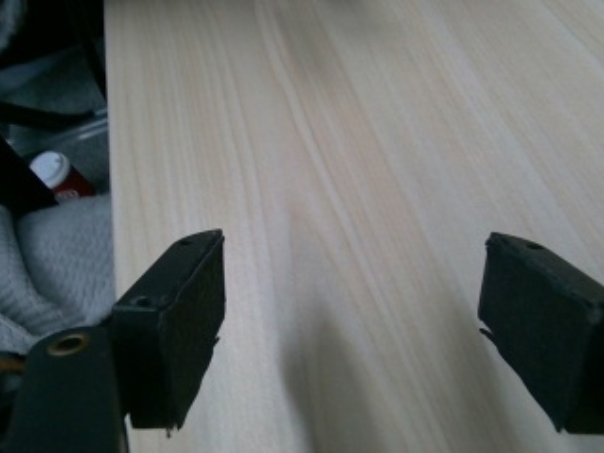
Measured in 3D, the distance from the spot at <83, 284> to the red can located at <65, 176> is 82.1 cm.
Looking through the camera, the red can located at <65, 176> is about 94.2 cm away.
The range from the camera to the spot at <184, 63> is 19.4 cm.
